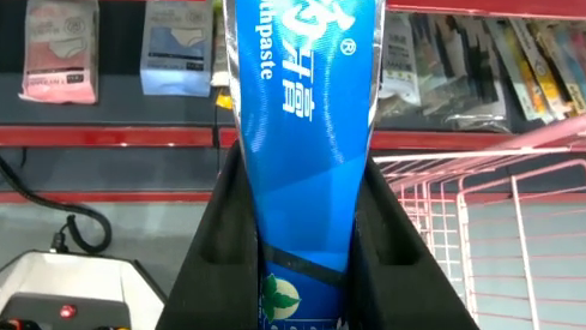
Along the viewing direction, how far away is the surface at 207,154? I need it in cm. Just the number.
105.2

What distance separates the surface at 84,168 from the camera? I need it in cm. Just the number.
99.5

Compute the depth of the surface at 491,84 in camera coordinates. I need it in cm. Just the number.
74.7

